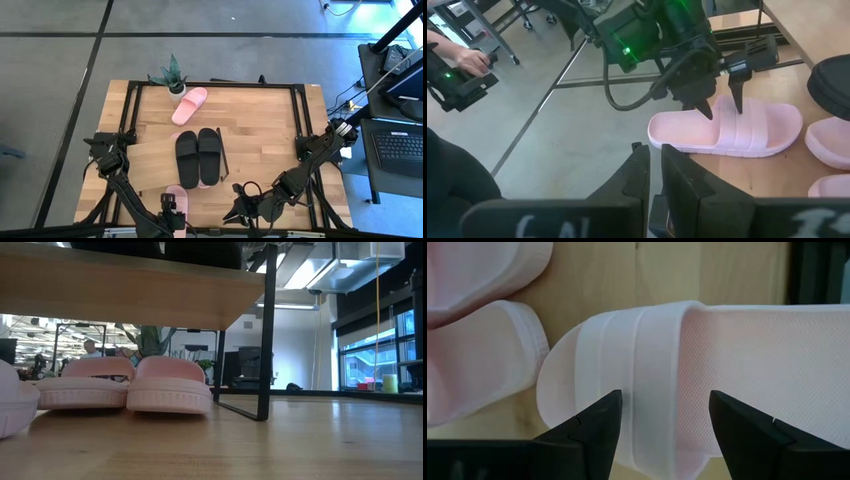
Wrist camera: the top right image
gripper aperture needed for the pale pink slide seen at (728, 132)?
A. 20 cm
B. 10 cm
-> B.
